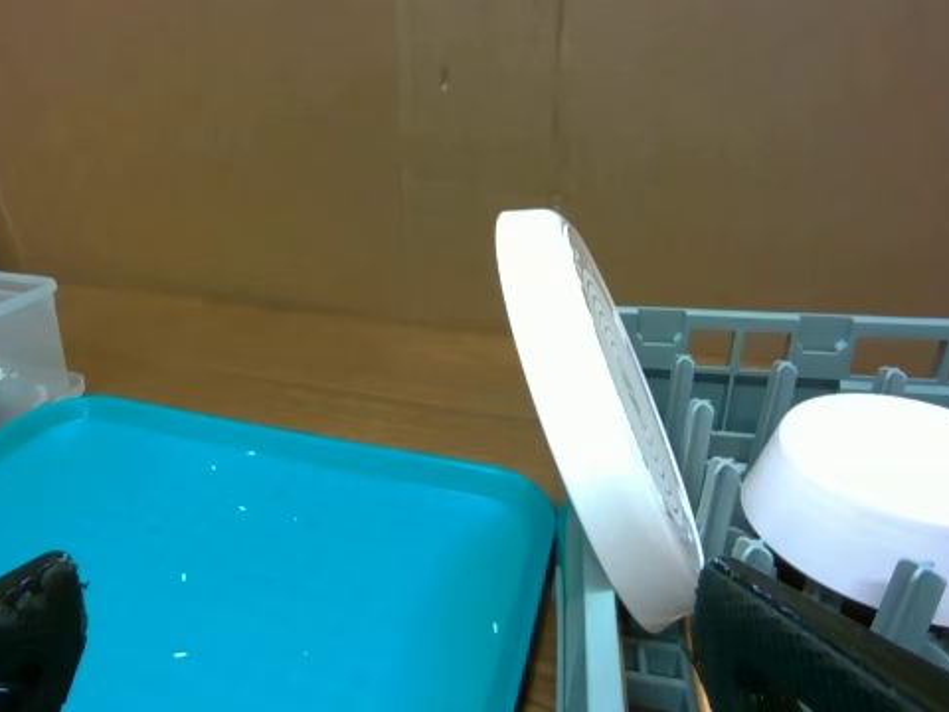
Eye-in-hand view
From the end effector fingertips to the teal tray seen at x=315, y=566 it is 28.0 cm.
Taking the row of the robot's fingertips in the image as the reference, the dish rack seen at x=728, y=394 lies above it.
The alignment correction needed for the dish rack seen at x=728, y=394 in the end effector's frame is 22.0 cm right and 12.4 cm down.
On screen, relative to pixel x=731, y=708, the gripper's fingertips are higher.
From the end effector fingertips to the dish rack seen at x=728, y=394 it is 38.8 cm.
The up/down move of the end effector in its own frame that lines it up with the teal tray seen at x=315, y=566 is 18.6 cm down.
